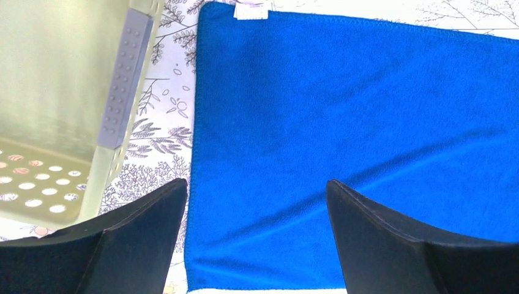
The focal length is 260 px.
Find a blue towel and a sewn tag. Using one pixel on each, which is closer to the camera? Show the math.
Blue towel: pixel (370, 103), depth ~ 24.9 cm
Sewn tag: pixel (249, 12), depth ~ 21.7 cm
Depths: 21.7 < 24.9
Answer: sewn tag
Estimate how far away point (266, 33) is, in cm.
22.3
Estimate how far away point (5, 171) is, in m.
0.192
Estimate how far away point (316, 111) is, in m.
0.247
